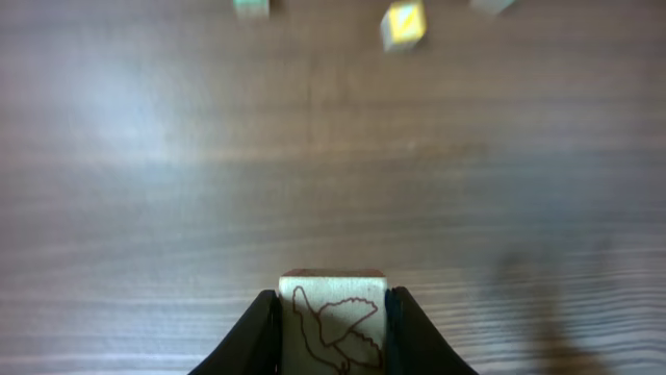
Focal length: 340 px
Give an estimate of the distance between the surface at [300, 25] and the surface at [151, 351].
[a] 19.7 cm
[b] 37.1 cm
b

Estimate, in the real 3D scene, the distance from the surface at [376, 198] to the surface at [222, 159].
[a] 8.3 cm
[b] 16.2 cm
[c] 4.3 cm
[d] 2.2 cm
b

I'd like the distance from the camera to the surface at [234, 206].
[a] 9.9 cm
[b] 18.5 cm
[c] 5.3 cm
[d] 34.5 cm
d

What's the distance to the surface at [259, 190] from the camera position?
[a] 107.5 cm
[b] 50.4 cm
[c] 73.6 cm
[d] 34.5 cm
d

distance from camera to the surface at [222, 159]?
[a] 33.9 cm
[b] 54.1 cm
a

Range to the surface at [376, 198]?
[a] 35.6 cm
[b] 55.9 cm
a

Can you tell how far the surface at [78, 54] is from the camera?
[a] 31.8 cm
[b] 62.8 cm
a

